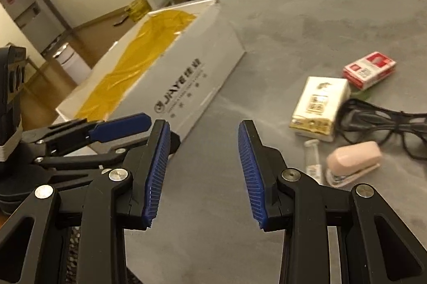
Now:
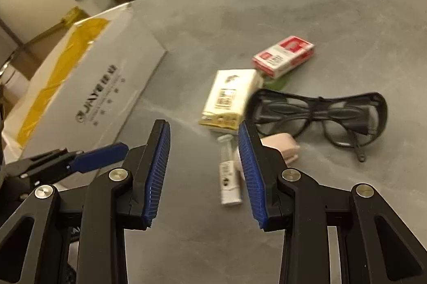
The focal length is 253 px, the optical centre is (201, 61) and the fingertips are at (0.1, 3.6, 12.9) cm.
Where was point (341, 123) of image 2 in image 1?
[421, 136]
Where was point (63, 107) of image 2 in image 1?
[143, 95]
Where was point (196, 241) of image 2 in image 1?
[274, 241]
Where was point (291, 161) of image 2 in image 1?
[372, 169]
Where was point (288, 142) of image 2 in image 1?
[373, 151]
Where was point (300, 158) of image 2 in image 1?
[381, 167]
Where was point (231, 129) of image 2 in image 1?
[322, 134]
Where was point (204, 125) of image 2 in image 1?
[293, 128]
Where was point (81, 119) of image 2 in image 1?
[159, 110]
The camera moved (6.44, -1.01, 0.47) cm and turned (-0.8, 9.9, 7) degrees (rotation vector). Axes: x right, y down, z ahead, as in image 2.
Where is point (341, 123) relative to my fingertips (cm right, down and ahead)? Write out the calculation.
In image 1: (421, 136)
Lens distortion: too large to triangulate
Depth: about 20.1 cm
Right of the camera: about 12.8 cm
Down from the camera: about 5.7 cm
From the fingertips = (right, down, depth) - fingertips = (12.8, 5.7, 20.1) - (0.1, 3.6, 12.9) = (12.7, 2.1, 7.2) cm
Would the fingertips close on that exact spot? no
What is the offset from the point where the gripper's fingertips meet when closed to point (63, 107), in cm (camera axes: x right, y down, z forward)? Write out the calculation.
In image 1: (143, 95)
Lens distortion: too large to triangulate
Depth: about 30.6 cm
Right of the camera: about -19.0 cm
Down from the camera: about 6.3 cm
From the fingertips = (right, down, depth) - fingertips = (-19.0, 6.3, 30.6) - (0.1, 3.6, 12.9) = (-19.1, 2.7, 17.7) cm
Would the fingertips close on that exact spot? no
